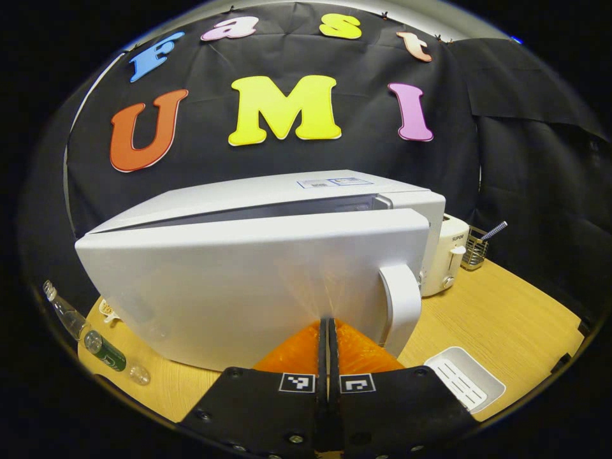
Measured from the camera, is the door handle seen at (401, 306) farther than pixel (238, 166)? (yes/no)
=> No.
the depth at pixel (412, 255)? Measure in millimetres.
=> 122 millimetres.
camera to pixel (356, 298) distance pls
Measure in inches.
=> 5.1 inches.
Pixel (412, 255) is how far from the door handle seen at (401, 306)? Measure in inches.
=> 1.6 inches.
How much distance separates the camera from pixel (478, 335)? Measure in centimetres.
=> 20.1 centimetres.
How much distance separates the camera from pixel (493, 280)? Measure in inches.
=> 12.5 inches.
